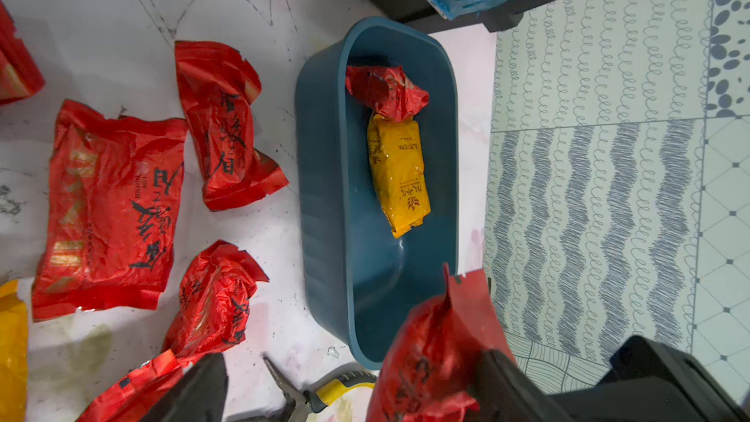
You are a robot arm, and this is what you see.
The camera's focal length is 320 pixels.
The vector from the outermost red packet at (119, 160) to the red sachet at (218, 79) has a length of 6.3 centimetres.
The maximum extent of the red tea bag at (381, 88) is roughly 6.7 centimetres.
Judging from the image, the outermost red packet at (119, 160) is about 8.6 centimetres long.
